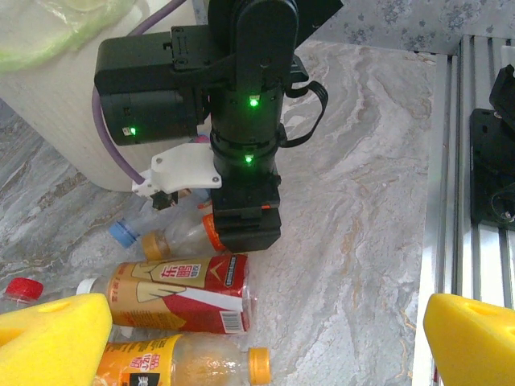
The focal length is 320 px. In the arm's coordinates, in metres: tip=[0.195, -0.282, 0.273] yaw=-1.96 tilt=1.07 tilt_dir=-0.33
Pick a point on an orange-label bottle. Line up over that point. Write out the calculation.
Orange-label bottle: at (181, 363)
Going straight down, the gripper lands at: (292, 385)
Error right in the picture ~ -0.093 m
Error up in the picture ~ 0.013 m
Picture right, in the arm's axes = (cos(yaw), sin(yaw)) = (cos(-1.96), sin(-1.96)) = (-0.379, -0.925)
Picture up, in the arm's axes = (-sin(yaw), cos(yaw)) = (0.925, -0.379)
Move = error right * picture right + error up * picture up = -0.093 * (-0.379, -0.925) + 0.013 * (0.925, -0.379) = (0.047, 0.081) m
New position = tip + move = (0.195, -0.282) + (0.047, 0.081) = (0.242, -0.201) m
Distance to move = sqrt(0.047**2 + 0.081**2) = 0.094 m
Already lined up (within 0.02 m)? 0.094 >= 0.02, so no
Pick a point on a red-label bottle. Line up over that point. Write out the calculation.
Red-label bottle: at (181, 293)
Going straight down, the gripper lands at: (292, 385)
Error right in the picture ~ -0.097 m
Error up in the picture ~ 0.068 m
Picture right, in the arm's axes = (cos(yaw), sin(yaw)) = (cos(-1.96), sin(-1.96)) = (-0.379, -0.925)
Picture up, in the arm's axes = (-sin(yaw), cos(yaw)) = (0.925, -0.379)
Move = error right * picture right + error up * picture up = -0.097 * (-0.379, -0.925) + 0.068 * (0.925, -0.379) = (0.100, 0.064) m
New position = tip + move = (0.195, -0.282) + (0.100, 0.064) = (0.295, -0.218) m
Distance to move = sqrt(0.100**2 + 0.064**2) = 0.119 m
Already lined up (within 0.02 m)? 0.119 >= 0.02, so no
